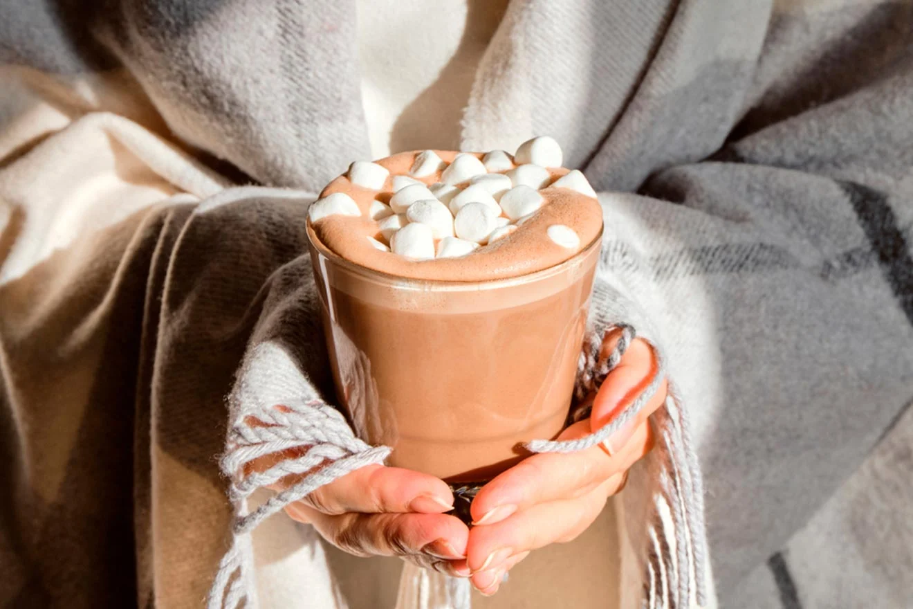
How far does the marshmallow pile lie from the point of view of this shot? Approx. 31.4 centimeters.
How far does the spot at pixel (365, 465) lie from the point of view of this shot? Approx. 32.7 centimeters.
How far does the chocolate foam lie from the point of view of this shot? Approx. 28.6 centimeters.
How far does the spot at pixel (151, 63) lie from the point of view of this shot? Approx. 45.1 centimeters.
